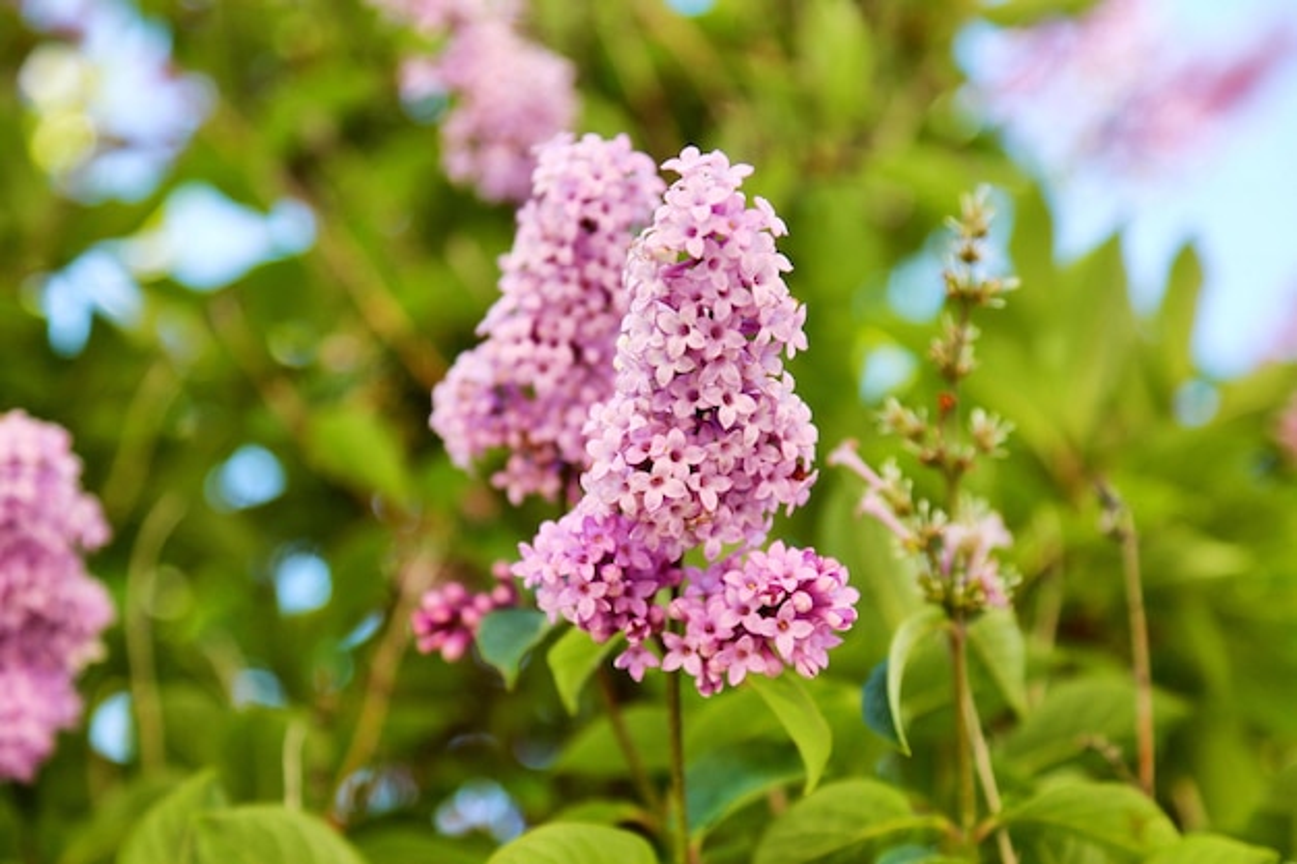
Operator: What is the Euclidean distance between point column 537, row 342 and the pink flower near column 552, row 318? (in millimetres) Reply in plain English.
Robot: My estimate is 8 mm.
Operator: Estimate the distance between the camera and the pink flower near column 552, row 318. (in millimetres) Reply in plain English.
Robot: I'd estimate 601 mm.
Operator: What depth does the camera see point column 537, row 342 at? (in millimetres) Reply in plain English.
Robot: 606 mm, roughly.
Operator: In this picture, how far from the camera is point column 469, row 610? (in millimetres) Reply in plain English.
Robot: Approximately 609 mm.
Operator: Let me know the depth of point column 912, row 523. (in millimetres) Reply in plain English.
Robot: Close to 592 mm.
